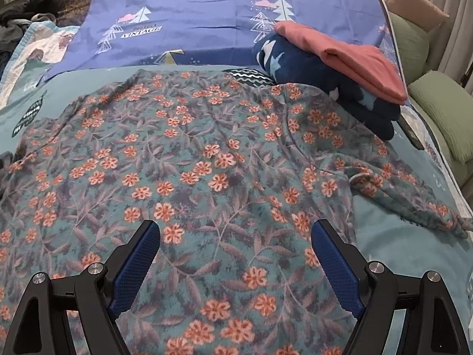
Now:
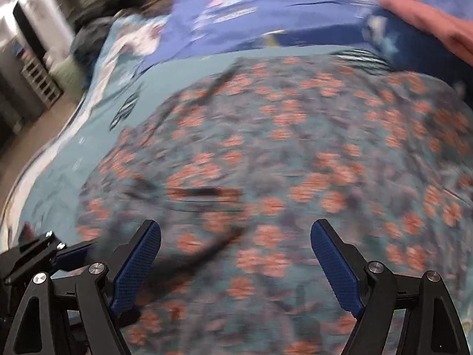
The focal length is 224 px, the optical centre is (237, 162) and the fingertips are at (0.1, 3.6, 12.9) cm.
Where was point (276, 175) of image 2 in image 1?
[168, 164]
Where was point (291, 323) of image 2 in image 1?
[197, 284]
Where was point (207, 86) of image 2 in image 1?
[110, 93]
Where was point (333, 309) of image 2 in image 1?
[234, 266]
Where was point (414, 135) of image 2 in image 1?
[290, 131]
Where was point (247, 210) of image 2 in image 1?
[144, 192]
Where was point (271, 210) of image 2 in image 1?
[165, 191]
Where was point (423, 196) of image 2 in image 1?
[302, 176]
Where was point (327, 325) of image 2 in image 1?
[231, 281]
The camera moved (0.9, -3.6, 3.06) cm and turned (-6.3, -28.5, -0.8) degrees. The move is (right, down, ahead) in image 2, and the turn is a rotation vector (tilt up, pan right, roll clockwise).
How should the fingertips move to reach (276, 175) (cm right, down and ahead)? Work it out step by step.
Same point in image 1: (168, 164)
Lens distortion: small
Without the rotation = (168, 164) rotated by (6.3, 28.5, 0.8) degrees = (282, 139)
Parallax in y = 139 − 175 = -36 px
Pixels from centre = 139 − 162 = -23 px
Depth = (focal length × move down − pixels from centre × move ahead) / parallax = (224 × (-3.6) − (-23) × 3.06) / (-36) = (-806.4 − (-70.38)) / (-36) = -736.02 / (-36) = 20.4 cm
Right of the camera = (x − centre x) × depth / focal length = (276 − 237) × 20.4 / 224 = 3.6 cm
Down from the camera = (y − centre y) × depth / focal length = (175 − 162) × 20.4 / 224 = 1.2 cm
Offset = (right, down, depth) − fingertips = (3.6, 1.2, 20.4) − (0.1, 3.6, 12.9) = (3.5, -2.4, 7.5) cm
Between the fingers? no
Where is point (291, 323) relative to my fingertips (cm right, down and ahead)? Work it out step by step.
Same point in image 1: (197, 284)
Lens distortion: too large to triangulate
Depth by eye ≈ 11.9 cm
Right of the camera ≈ 3.6 cm
Down from the camera ≈ 10.8 cm
Offset = (right, down, depth) − fingertips = (3.6, 10.8, 11.9) − (0.1, 3.6, 12.9) = (3.5, 7.2, -1.0) cm
Between the fingers? no
